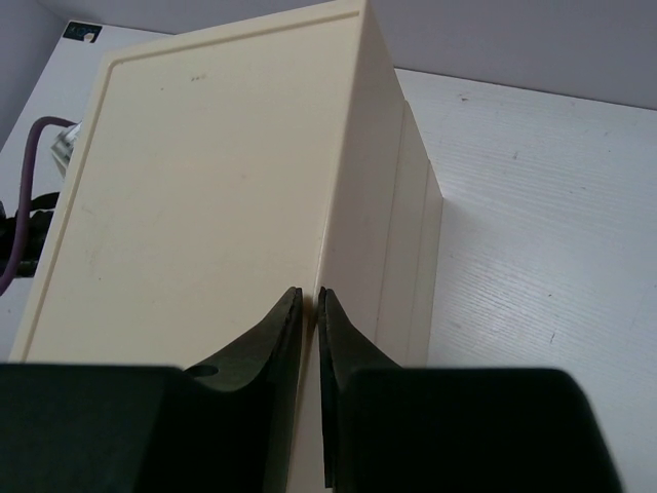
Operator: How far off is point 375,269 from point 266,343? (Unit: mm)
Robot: approximately 114 mm
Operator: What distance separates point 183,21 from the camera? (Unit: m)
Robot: approximately 0.558 m
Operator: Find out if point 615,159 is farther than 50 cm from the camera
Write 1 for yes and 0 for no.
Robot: 0
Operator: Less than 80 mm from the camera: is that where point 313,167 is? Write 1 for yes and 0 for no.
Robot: 0
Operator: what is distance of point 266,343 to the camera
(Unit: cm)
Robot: approximately 9.3 cm
